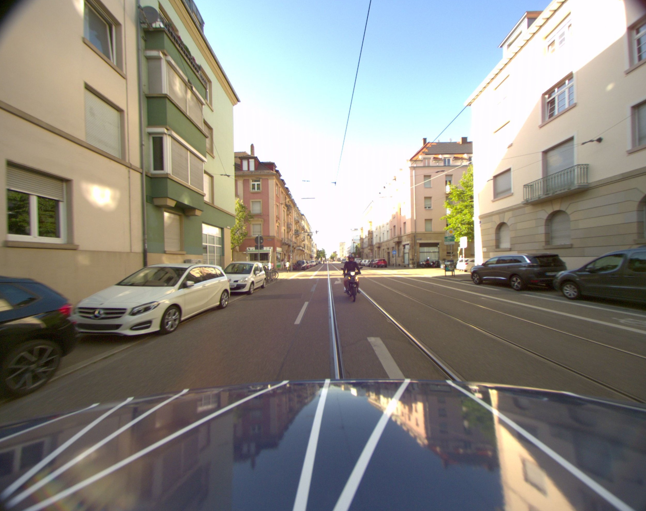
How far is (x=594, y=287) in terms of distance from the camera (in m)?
7.27

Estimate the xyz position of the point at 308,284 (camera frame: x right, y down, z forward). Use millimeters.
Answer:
(-971, 1954, 16105)

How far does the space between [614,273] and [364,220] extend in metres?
71.4

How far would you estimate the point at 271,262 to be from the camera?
1367 inches

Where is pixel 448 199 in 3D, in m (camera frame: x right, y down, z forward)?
(18.58, -8.22, 34.50)

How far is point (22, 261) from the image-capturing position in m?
6.09

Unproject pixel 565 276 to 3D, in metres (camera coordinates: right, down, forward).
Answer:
(8.68, 0.73, 8.20)

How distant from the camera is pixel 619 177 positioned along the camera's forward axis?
9.61 metres

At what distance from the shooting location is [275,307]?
8.66 meters

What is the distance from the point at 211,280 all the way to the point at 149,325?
9.21ft

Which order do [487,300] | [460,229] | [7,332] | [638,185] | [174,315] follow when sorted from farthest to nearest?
[460,229] > [638,185] > [487,300] > [174,315] > [7,332]

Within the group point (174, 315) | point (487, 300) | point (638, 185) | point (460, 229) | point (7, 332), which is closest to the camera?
point (7, 332)

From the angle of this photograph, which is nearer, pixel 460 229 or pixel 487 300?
pixel 487 300

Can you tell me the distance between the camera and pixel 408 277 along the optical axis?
1876cm

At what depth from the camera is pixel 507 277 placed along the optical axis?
1105 centimetres

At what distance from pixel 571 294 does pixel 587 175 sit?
699cm

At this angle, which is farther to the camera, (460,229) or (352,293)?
(460,229)

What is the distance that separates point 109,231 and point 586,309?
51.5ft

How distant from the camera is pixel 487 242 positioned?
17.9 meters

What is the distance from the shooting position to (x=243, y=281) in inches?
434

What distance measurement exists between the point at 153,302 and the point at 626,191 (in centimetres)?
1708

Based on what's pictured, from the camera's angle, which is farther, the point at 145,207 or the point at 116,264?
the point at 145,207

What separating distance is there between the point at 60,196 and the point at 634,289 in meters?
16.5
